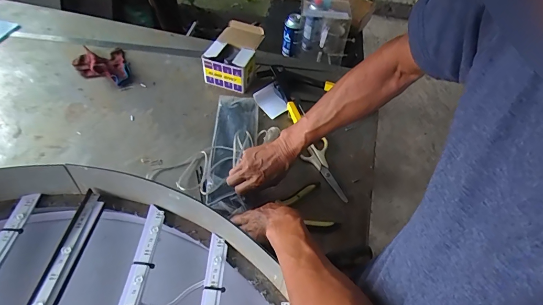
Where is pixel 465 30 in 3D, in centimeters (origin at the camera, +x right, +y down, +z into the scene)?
(17.6, -11.1, 30.8)

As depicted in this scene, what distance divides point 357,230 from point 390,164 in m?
1.23

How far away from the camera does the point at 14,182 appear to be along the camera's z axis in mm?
531

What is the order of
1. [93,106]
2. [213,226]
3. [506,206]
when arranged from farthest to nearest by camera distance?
[93,106], [213,226], [506,206]

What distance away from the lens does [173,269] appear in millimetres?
599

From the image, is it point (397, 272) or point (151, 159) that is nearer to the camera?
point (397, 272)

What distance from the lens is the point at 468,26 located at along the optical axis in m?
0.30

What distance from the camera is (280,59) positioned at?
1.05 meters

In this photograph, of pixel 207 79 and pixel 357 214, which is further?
pixel 207 79

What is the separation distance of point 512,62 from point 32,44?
1156 millimetres

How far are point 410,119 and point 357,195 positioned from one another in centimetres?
135.7

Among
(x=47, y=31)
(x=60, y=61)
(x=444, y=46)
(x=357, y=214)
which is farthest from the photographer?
(x=47, y=31)

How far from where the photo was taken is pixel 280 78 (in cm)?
90.4

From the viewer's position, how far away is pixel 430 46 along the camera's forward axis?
0.38m

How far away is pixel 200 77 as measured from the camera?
92.1 cm

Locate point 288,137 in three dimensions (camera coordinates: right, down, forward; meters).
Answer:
(0.031, -0.028, 0.620)

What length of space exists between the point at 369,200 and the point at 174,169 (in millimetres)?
412

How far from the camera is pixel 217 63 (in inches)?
33.16

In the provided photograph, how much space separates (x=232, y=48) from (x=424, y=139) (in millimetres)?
1356

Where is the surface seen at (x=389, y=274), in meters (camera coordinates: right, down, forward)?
(0.114, 0.118, 0.328)

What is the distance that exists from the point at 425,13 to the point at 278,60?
696 mm

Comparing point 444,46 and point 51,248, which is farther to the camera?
point 51,248

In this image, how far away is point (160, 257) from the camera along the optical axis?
587mm
